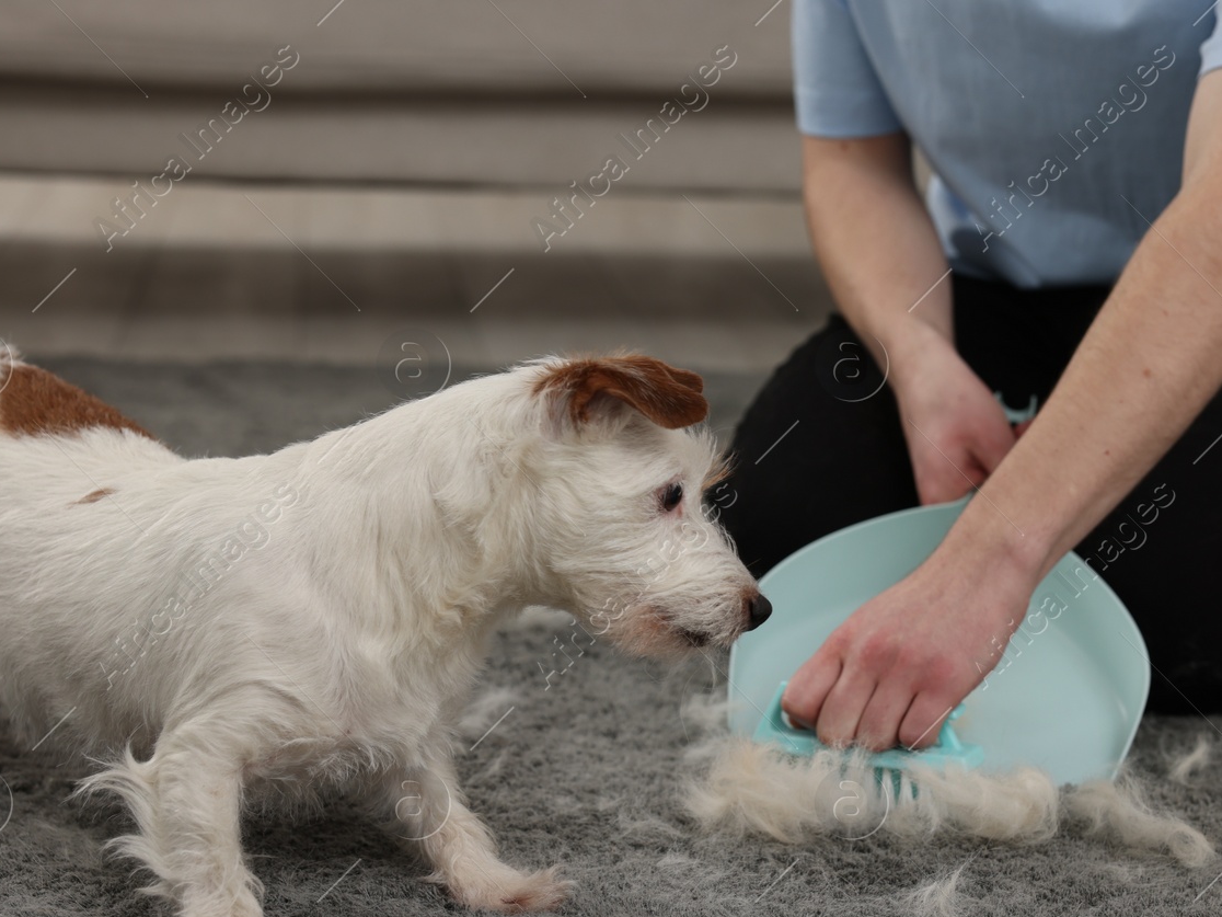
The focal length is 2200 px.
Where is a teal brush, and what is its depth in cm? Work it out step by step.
Location: (878, 761)
Opposite edges: (754, 730), (977, 766)
Size in pixels = √((977 - 754)² + (766 - 730)²) = 226 px
Actual size ≈ 11.9 cm
Distance from the camera = focal length · actual size / size in pixels = 2200 · 11.9 / 226 = 115.8 cm
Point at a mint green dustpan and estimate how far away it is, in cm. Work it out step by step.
Location: (1017, 700)
Opposite edges: (772, 616), (1143, 696)
Size in pixels = √((1143 - 772)² + (696 - 616)²) = 380 px
Actual size ≈ 21.8 cm
Distance from the camera = focal length · actual size / size in pixels = 2200 · 21.8 / 380 = 126.2 cm
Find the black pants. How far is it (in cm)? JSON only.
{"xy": [1207, 519], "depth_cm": 130.3}
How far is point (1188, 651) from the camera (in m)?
1.30
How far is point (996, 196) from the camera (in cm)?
140.4
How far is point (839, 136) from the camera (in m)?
1.45
